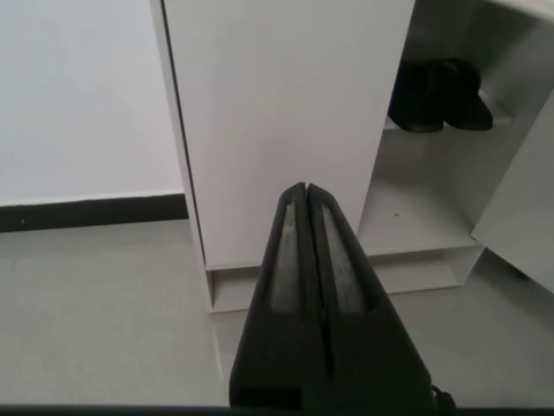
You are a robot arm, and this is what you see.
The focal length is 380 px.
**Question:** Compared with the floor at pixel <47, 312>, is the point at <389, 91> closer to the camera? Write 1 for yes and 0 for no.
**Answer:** 1

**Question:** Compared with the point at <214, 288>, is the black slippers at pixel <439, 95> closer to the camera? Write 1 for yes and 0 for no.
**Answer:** 1

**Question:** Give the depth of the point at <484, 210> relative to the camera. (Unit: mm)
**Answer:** 704 mm

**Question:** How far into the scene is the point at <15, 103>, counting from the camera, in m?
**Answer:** 0.700 m

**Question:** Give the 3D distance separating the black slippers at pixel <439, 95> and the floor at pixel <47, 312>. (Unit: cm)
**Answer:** 83.5 cm

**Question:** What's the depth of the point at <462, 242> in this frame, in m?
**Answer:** 0.715 m

